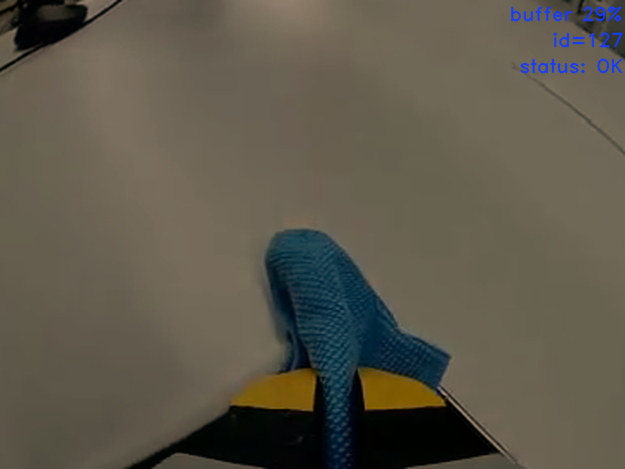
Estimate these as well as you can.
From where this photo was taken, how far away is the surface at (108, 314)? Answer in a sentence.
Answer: From the lens, the surface at (108, 314) is about 14 centimeters away.
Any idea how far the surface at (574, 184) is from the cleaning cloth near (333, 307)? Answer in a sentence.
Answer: The distance from the surface at (574, 184) to the cleaning cloth near (333, 307) is 23 centimeters.
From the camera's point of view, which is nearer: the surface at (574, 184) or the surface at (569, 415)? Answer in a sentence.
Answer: When the surface at (574, 184) and the surface at (569, 415) are compared by distance to the camera, the closer is the surface at (569, 415).
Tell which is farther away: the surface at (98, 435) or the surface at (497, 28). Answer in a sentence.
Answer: Out of the surface at (98, 435) and the surface at (497, 28), the one further from the camera is the surface at (497, 28).
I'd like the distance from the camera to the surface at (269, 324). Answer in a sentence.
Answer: The surface at (269, 324) sits 14 centimeters from the camera.
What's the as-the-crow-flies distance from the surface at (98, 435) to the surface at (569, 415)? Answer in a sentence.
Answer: Measured point to point, the surface at (98, 435) and the surface at (569, 415) are 21 centimeters apart.
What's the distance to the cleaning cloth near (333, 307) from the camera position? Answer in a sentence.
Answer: The cleaning cloth near (333, 307) is at a depth of 11 centimeters.
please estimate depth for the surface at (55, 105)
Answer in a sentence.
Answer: The surface at (55, 105) is at a depth of 22 centimeters.
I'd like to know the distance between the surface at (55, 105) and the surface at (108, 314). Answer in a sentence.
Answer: The actual distance between the surface at (55, 105) and the surface at (108, 314) is close to 19 centimeters.
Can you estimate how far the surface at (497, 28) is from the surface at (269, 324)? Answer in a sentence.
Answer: Between the surface at (269, 324) and the surface at (497, 28), the distance is 54 centimeters.
